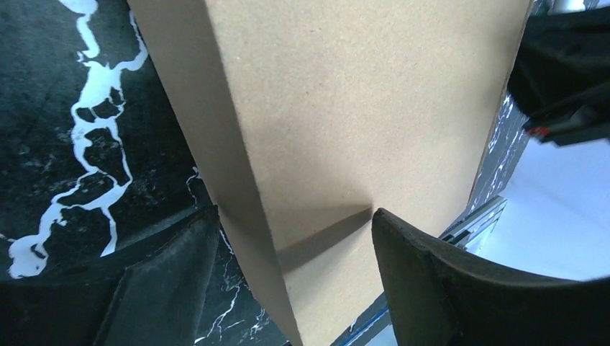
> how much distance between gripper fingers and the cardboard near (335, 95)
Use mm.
66 mm
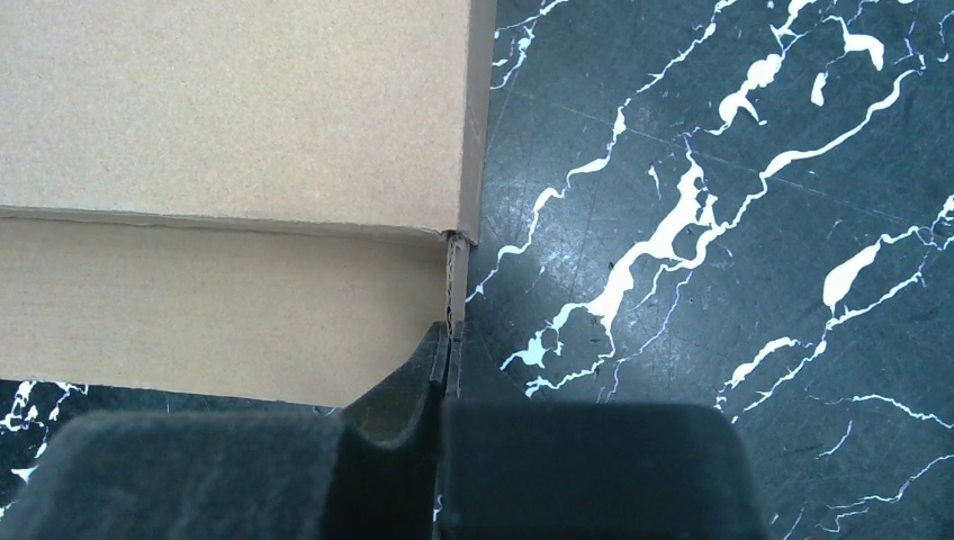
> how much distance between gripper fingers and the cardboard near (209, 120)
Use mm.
84 mm
